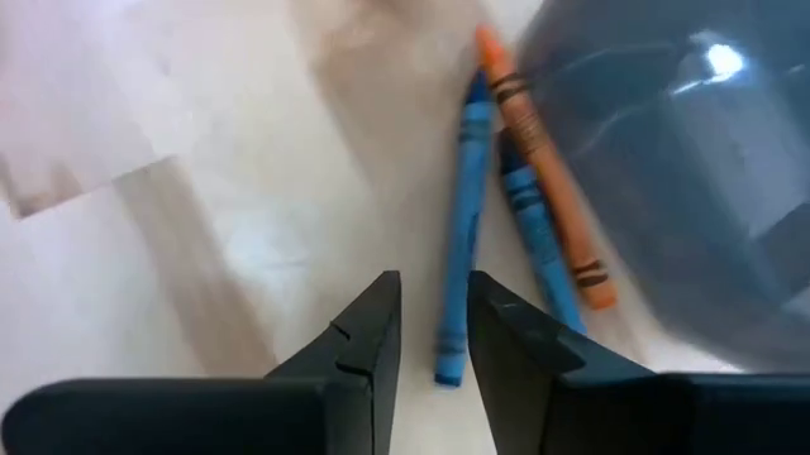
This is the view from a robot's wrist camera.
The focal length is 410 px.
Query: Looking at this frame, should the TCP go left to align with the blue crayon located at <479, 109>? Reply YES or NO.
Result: NO
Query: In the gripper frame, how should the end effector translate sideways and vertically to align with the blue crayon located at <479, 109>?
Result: It's 12 mm to the right and 45 mm up in the gripper's frame.
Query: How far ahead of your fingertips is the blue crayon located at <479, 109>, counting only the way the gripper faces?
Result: Still 29 mm.
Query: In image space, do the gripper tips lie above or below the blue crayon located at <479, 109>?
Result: In the camera image, the gripper tips are below the blue crayon located at <479, 109>.
